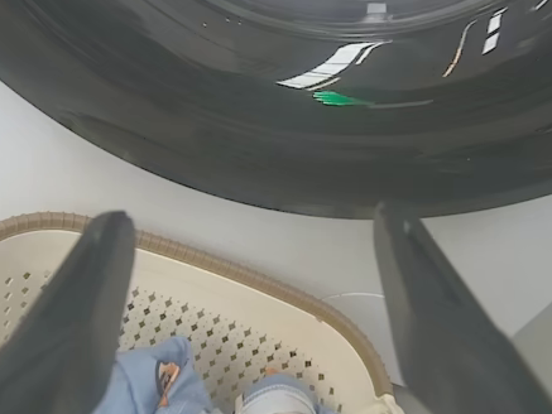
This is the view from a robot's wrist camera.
Could you figure out which of the spot at (401, 39) and the spot at (159, 182) is farther away?
Answer:
The spot at (159, 182)
Along the viewing direction, how far away is the spot at (198, 126), in metres?
Answer:
0.326 m
Where along the depth axis is the spot at (105, 133), counting from the camera, in metres?
Answer:
0.336 m
Tell me the distance between the camera and the spot at (90, 92). In metres, please.
Answer:
0.319 m
Tell me the distance from the viewpoint to the spot at (181, 130). In metres, please.
Answer:
0.329 m
Tell me how far into the scene the spot at (17, 46) sits, measured from the camera. In metres, please.
Answer:
0.304 m
